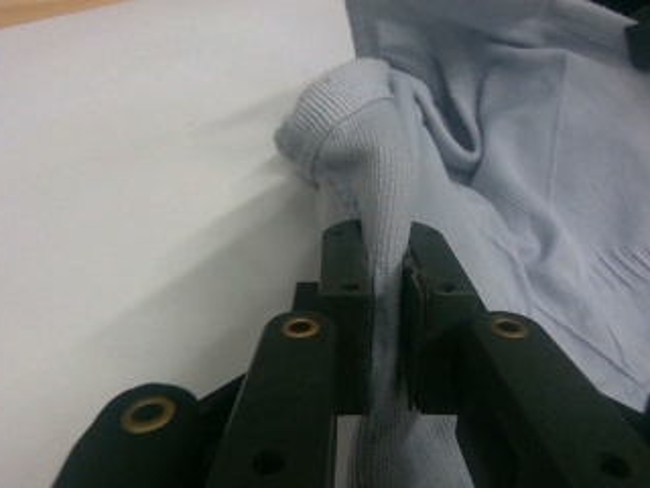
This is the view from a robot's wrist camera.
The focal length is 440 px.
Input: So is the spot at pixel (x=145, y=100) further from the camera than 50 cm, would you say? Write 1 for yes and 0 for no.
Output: 0
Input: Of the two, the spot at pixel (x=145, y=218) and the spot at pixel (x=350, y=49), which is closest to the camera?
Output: The spot at pixel (x=145, y=218)
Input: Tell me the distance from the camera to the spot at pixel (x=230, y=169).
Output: Around 23.9 cm
